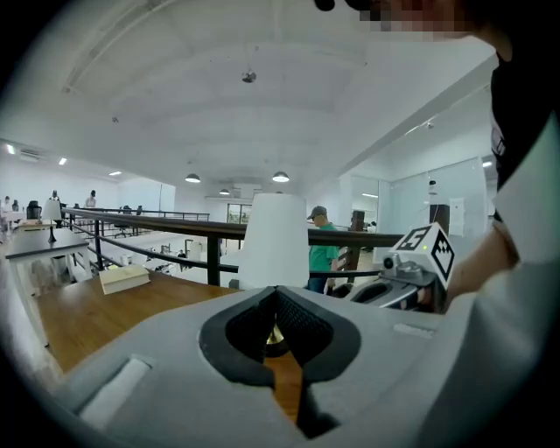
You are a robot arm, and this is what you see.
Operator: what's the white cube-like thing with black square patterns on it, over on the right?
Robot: it's a block with printed fiducial-style markers, attached to a handheld gripper device.
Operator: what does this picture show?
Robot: a gripper's-eye view of a white lampshade right in front of the jaws, in a big white room with railings and a few people around.
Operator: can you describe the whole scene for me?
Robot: it's a bright indoor space with white walls and ceiling, hanging lights and a dark railing running across the middle. a gripper with black jaws is in front of a lamp with a white shade, and there's a wooden surface to the left. someone is close by on the right near a second gripper device, and a person in a green shirt and a cap is further back.
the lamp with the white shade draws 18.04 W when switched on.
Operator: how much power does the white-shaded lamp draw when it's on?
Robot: 18.04 W
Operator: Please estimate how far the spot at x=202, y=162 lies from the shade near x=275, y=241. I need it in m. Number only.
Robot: 6.13
